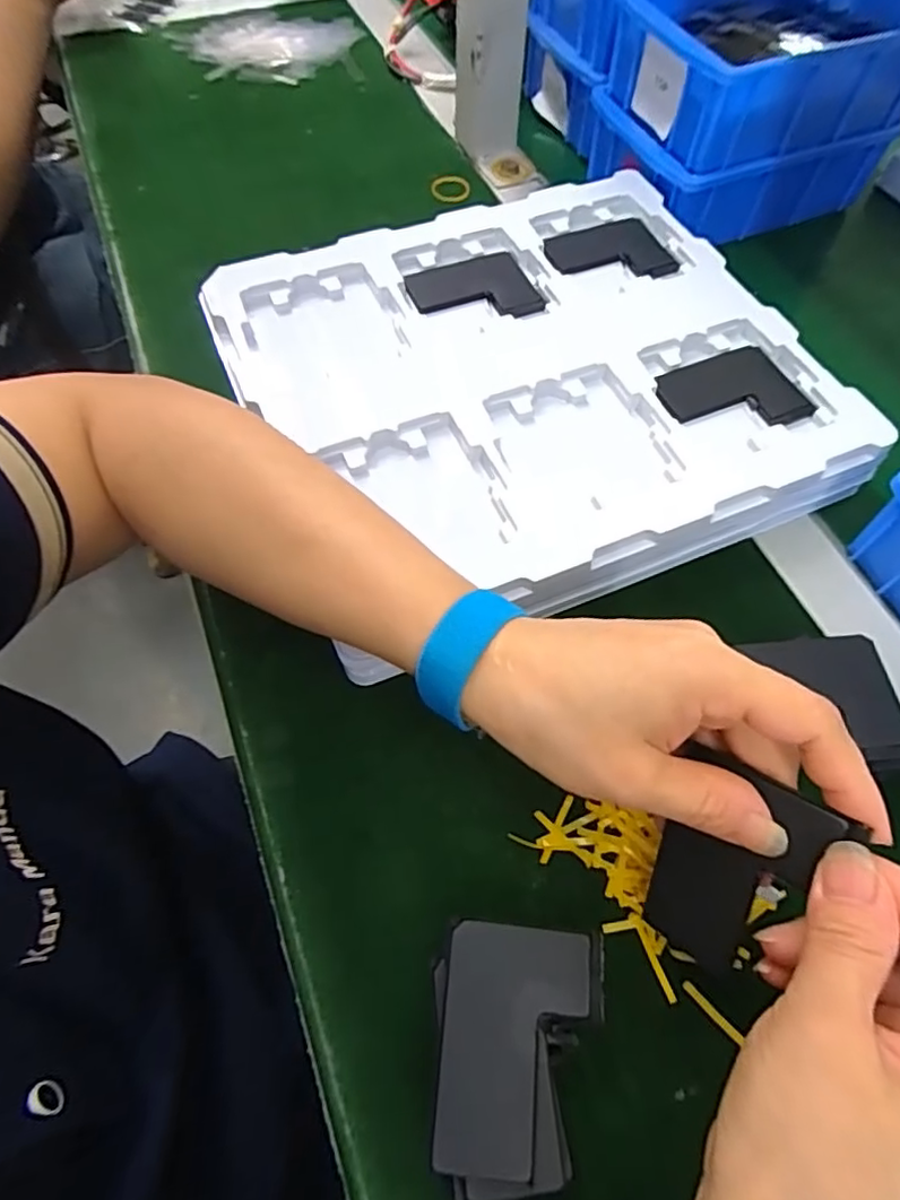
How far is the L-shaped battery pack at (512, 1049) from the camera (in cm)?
23.2
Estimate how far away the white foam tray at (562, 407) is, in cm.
39.1
